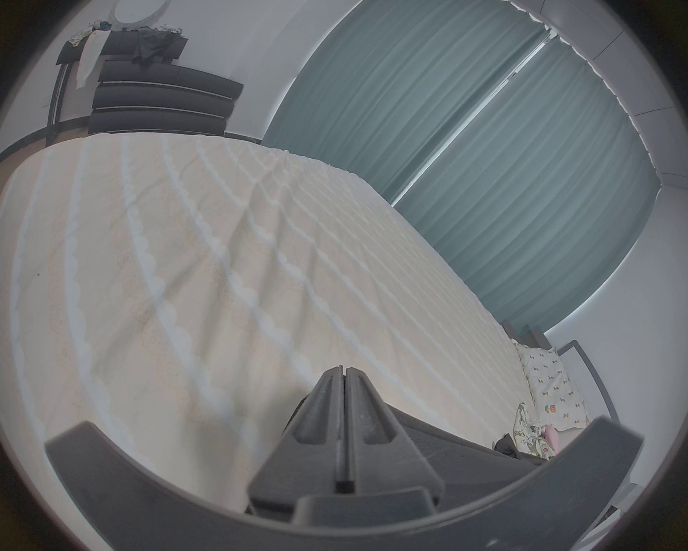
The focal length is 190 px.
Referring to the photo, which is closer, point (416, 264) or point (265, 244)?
point (265, 244)

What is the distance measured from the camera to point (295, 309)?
0.199 m

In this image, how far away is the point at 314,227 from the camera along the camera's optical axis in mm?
343

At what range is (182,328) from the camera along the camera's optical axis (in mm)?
116

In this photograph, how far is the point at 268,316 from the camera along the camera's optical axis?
17.4 cm

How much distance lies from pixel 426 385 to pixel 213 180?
0.478 metres

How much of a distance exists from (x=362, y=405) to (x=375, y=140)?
1647 mm

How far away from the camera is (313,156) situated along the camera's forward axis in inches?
59.46

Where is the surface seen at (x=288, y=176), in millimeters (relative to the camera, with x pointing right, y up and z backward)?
(-142, 257, -435)

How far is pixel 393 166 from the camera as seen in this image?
50.30 inches

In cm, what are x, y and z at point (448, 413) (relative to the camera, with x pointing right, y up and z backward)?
(16.5, -21.7, -22.8)

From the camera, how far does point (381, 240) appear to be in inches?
20.93

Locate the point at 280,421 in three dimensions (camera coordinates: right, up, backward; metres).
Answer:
(-0.050, -0.114, -0.118)

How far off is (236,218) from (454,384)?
461 mm

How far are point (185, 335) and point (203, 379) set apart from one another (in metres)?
0.037

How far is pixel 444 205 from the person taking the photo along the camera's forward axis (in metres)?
1.224

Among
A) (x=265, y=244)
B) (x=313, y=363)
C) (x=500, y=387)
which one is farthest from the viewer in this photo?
(x=500, y=387)

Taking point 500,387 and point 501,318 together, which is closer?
point 500,387

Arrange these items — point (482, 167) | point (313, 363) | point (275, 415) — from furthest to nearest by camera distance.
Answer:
point (482, 167) > point (313, 363) > point (275, 415)

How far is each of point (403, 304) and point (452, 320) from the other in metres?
0.240

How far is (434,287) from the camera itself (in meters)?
0.572

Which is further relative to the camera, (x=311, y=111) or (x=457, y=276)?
(x=311, y=111)

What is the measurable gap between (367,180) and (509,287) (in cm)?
145.4
